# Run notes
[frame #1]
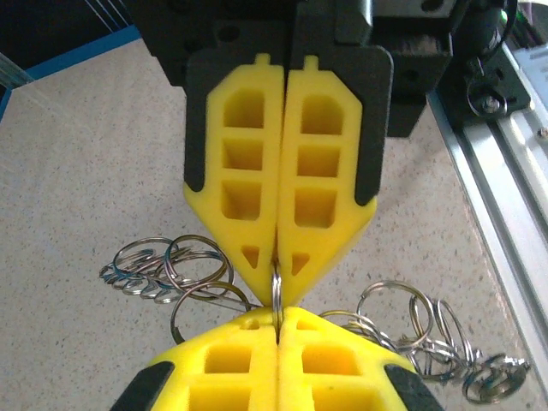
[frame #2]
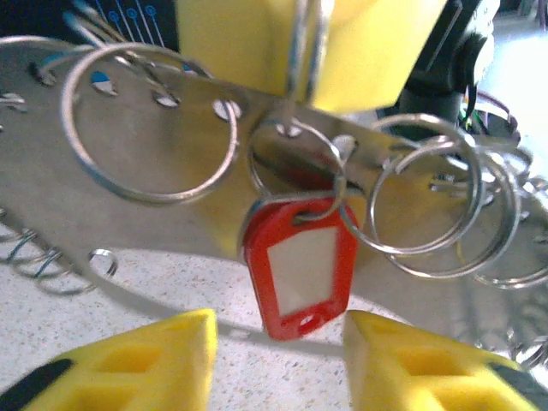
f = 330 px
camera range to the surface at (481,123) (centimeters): 39.5
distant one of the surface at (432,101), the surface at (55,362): surface at (432,101)
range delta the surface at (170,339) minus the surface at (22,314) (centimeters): -23.6
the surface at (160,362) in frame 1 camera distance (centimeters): 6.4
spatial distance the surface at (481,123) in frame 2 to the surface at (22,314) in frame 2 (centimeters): 53.1
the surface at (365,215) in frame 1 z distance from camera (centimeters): 8.3
